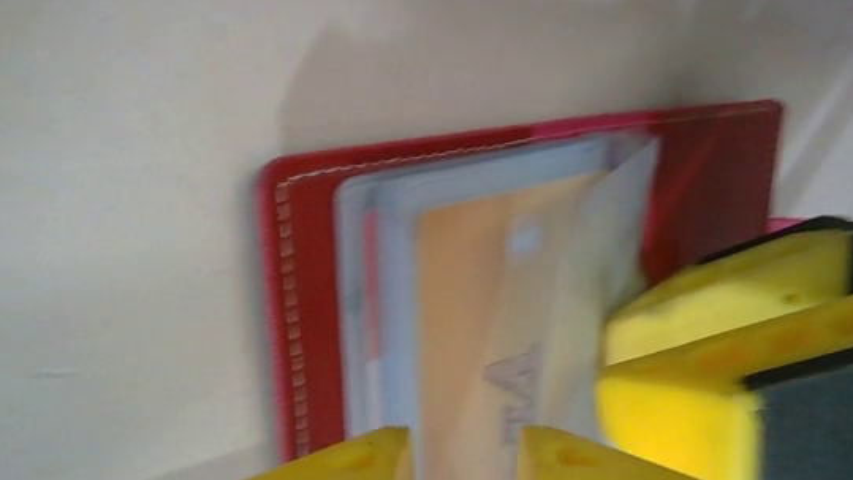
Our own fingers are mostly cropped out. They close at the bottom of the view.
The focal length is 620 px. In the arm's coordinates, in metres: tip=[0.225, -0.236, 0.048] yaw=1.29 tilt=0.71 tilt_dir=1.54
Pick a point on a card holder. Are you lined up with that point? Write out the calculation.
Card holder: pixel (304, 306)
Going straight down, the gripper lands at: (366, 383)
Offset right in the image ≈ -0.010 m
Offset up in the image ≈ 0.018 m
Image right, in the arm's axes = (cos(yaw), sin(yaw)) = (cos(1.29), sin(1.29)) = (0.277, 0.961)
Image up, in the arm's axes = (-sin(yaw), cos(yaw)) = (-0.961, 0.277)
Move = offset right × image right + offset up × image up = -0.010 × (0.277, 0.961) + 0.018 × (-0.961, 0.277) = (-0.020, -0.005) m
Target = tip + move = (0.225, -0.236) + (-0.020, -0.005) = (0.205, -0.241) m
Distance to move = √((-0.020)² + (-0.005)²) = 0.021 m
Lined up (within 0.02 m)? 0.021 ≥ 0.02, so no
